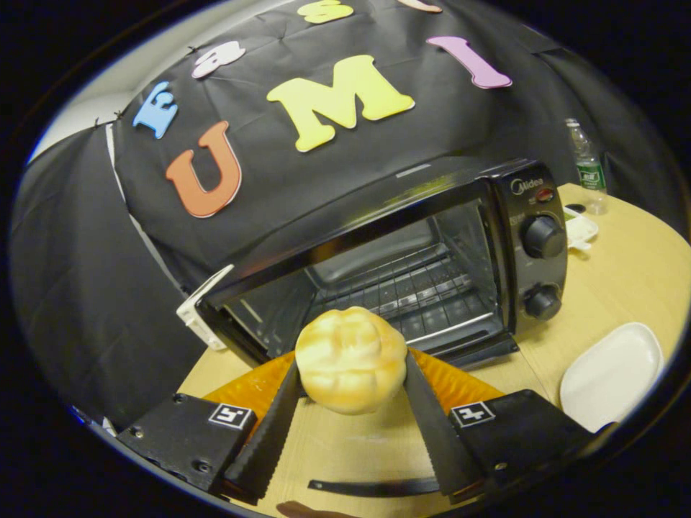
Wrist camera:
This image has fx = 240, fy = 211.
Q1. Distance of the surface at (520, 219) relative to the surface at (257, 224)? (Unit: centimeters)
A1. about 60.9 centimeters

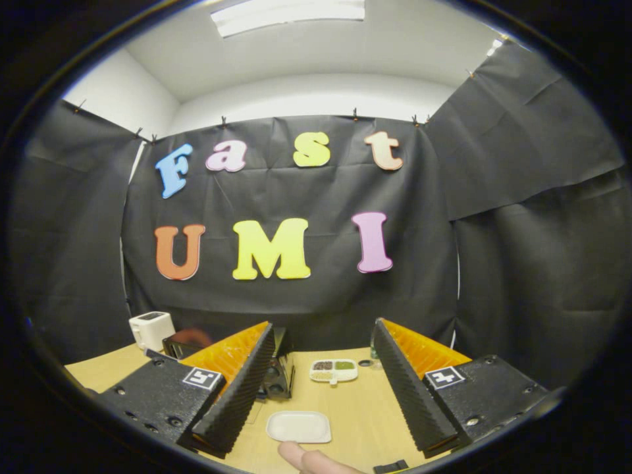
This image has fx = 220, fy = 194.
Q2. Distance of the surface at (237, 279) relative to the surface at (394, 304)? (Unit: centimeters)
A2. about 72.8 centimeters

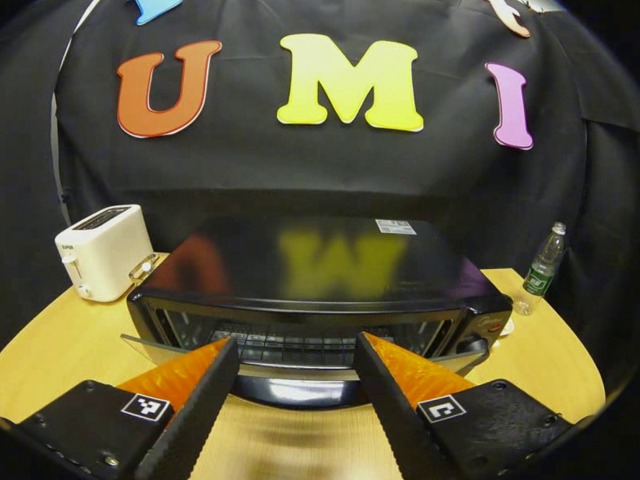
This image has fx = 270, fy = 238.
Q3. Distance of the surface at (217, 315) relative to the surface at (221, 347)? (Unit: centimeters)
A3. about 4.3 centimeters

